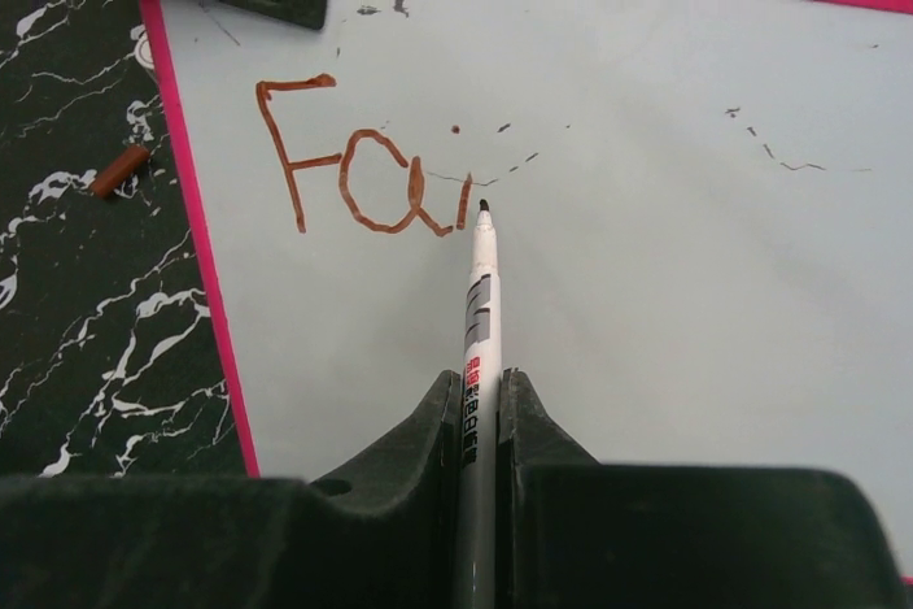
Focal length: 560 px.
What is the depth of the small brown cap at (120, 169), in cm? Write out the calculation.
True size ~ 4.4 cm
Opposite edges: (94, 195), (144, 147)
Apparent size = sqrt((144 - 94)**2 + (195 - 147)**2) = 69 px
Distance from the camera = focal length * true size / apparent size = 560 * 4.4 / 69 = 35.7 cm
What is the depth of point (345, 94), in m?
0.184
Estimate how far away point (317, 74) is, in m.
0.181
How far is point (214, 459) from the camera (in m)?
0.344
